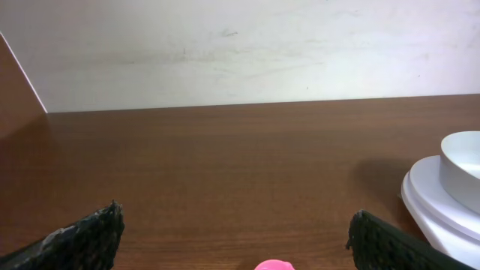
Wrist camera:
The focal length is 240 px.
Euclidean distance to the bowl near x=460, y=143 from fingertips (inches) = 13.2
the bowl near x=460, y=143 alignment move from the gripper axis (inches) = 10.6 right and 2.6 down
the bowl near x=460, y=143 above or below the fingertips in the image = above
